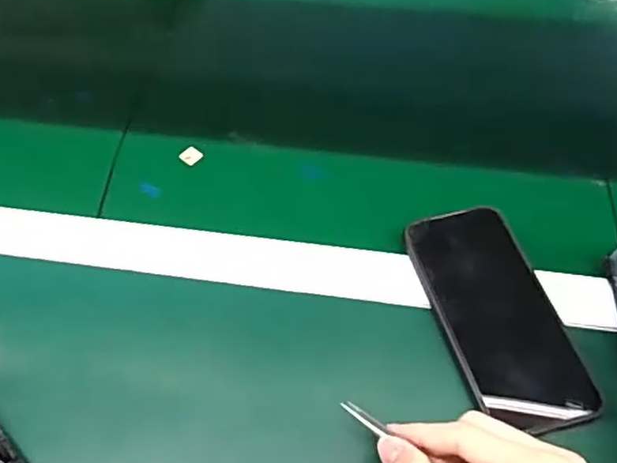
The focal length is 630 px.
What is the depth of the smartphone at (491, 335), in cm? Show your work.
Edges: (442, 215), (554, 432)
Real size parallel to the image plane ~ 16.7 cm
Apparent size = sqrt((554 - 442)**2 + (432 - 215)**2) = 244 px
Depth = focal length * real size / apparent size = 630 * 16.7 / 244 = 43.1 cm
